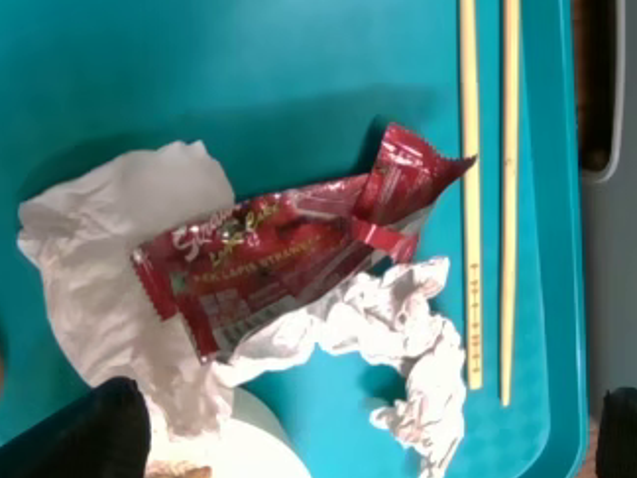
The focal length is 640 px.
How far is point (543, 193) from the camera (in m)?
0.31
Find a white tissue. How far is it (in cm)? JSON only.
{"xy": [144, 193], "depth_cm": 25.7}
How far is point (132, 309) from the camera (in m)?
0.24
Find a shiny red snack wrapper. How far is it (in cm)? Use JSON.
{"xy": [244, 264], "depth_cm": 25.5}
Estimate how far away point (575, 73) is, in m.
0.30
